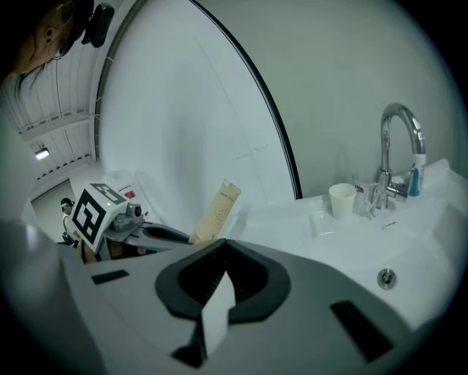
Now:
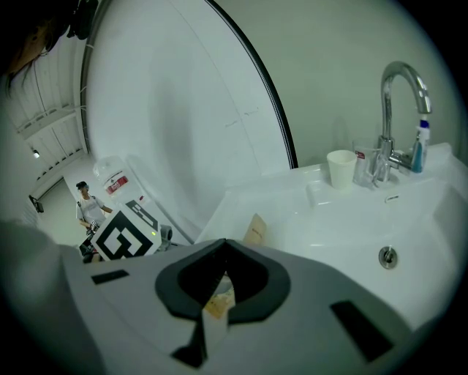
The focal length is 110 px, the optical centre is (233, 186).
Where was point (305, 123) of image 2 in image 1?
[309, 154]
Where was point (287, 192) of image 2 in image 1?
[292, 221]
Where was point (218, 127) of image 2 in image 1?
[229, 159]
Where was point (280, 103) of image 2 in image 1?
[286, 136]
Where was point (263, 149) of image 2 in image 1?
[270, 181]
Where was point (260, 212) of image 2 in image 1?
[266, 240]
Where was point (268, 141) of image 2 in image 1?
[275, 174]
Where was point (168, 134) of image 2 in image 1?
[180, 159]
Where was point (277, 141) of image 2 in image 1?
[283, 175]
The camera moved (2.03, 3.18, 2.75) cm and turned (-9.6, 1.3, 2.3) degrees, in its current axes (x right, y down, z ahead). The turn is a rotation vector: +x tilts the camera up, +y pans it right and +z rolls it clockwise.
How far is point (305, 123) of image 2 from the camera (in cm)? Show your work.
Match in image 1: (309, 154)
Lens distortion: too large to triangulate
Estimated depth ≈ 32.8 cm
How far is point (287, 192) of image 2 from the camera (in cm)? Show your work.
Match in image 1: (292, 221)
Lens distortion: too large to triangulate
Estimated depth ≈ 31.0 cm
